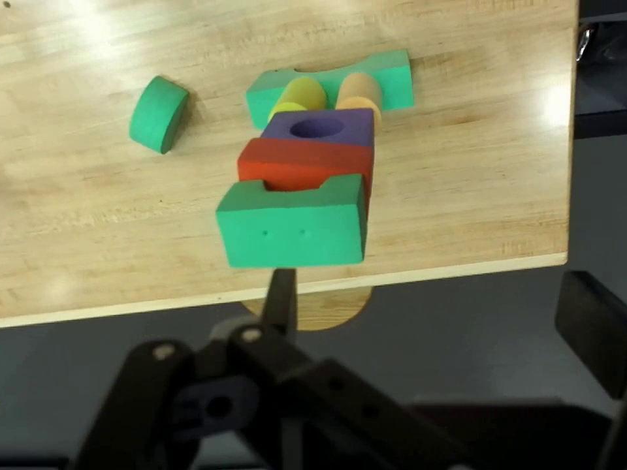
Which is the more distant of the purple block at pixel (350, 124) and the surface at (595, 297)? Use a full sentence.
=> As for the purple block at pixel (350, 124) and the surface at (595, 297), the farther away is the purple block at pixel (350, 124).
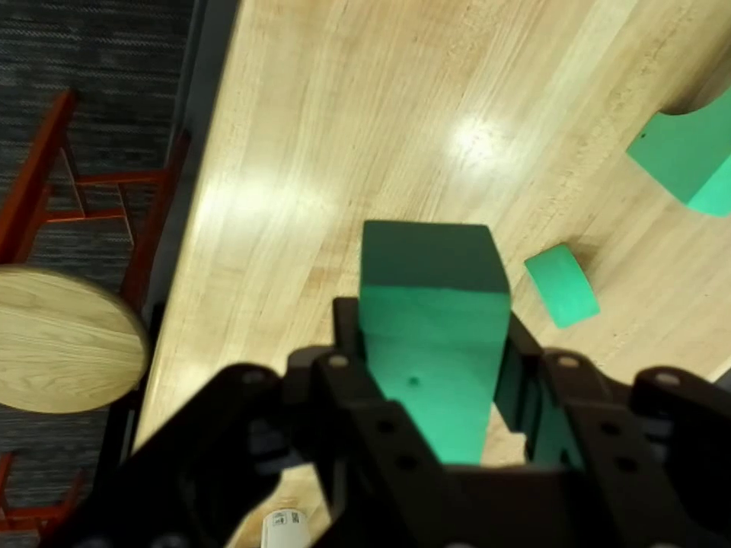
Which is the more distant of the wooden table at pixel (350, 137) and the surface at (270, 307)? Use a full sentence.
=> As for the wooden table at pixel (350, 137) and the surface at (270, 307), the farther away is the surface at (270, 307).
